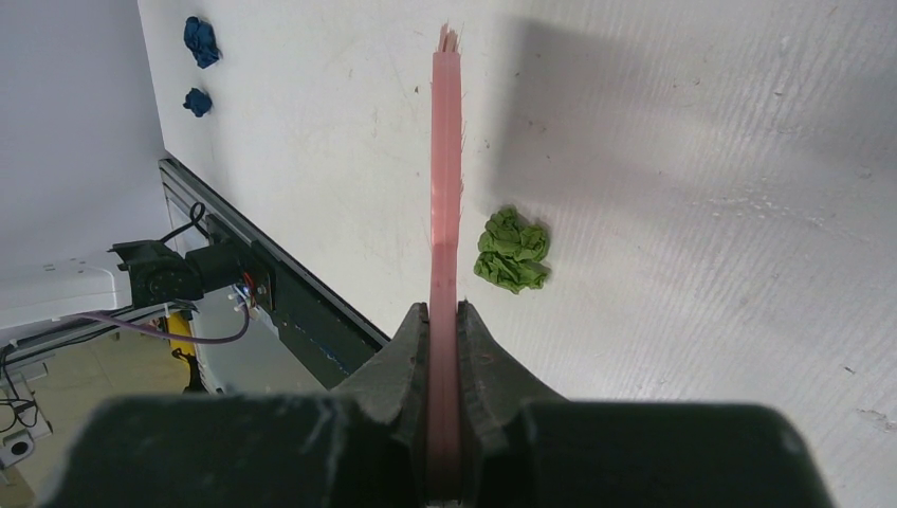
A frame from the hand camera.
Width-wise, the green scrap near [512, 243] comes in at 47 millimetres.
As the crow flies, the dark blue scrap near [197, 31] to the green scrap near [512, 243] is 462 millimetres.
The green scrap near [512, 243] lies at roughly 284 millimetres from the camera.
